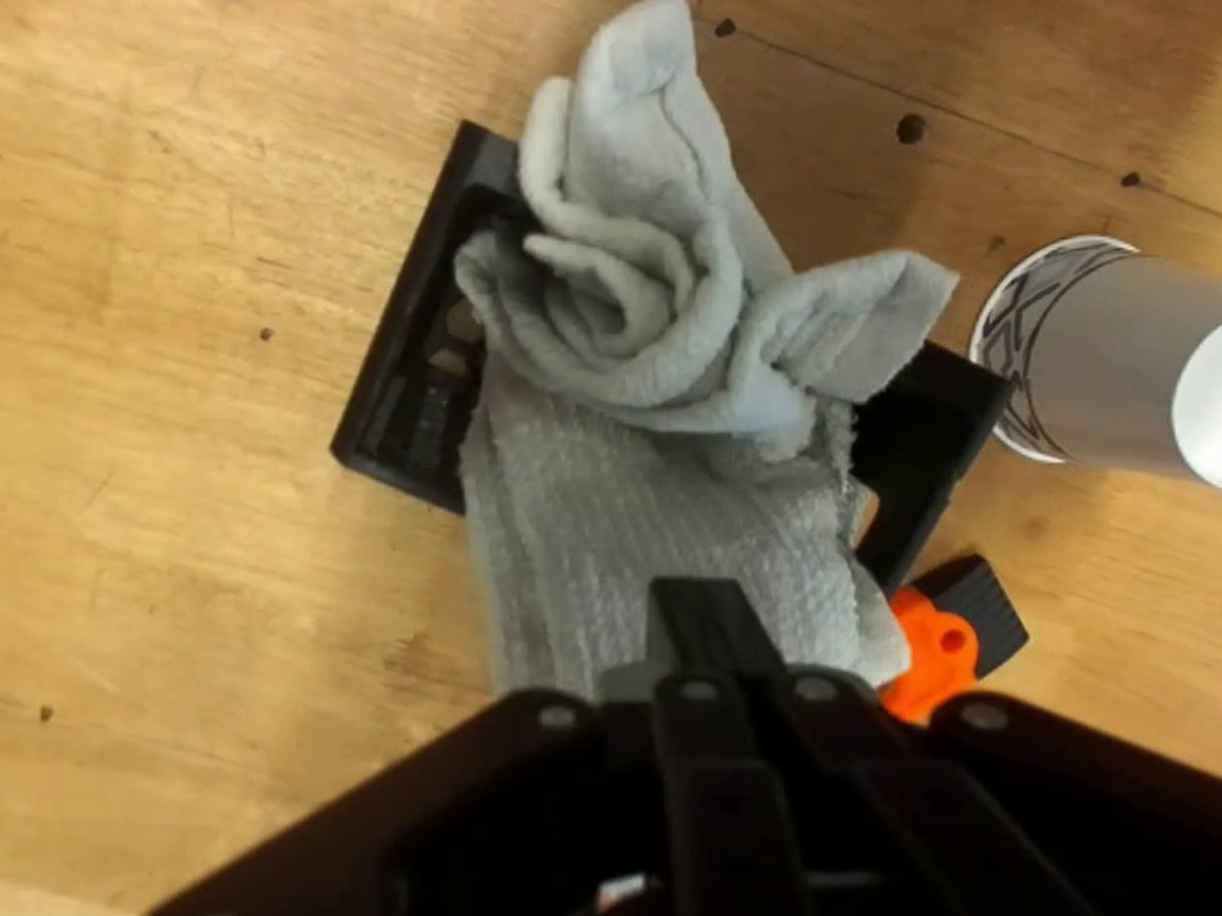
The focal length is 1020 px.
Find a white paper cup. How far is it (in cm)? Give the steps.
Location: (1186, 377)
Opposite edges: (1138, 469), (1199, 275)
Span in pixels = sqrt((1199 - 1138)^2 + (469 - 275)^2) = 203 px
Real span ≈ 5.6 cm
Distance from the camera = focal length * real span / span in pixels = 1020 * 5.6 / 203 = 28.1 cm
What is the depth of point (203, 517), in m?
0.367
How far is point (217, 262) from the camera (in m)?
0.341
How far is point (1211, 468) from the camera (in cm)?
27.1
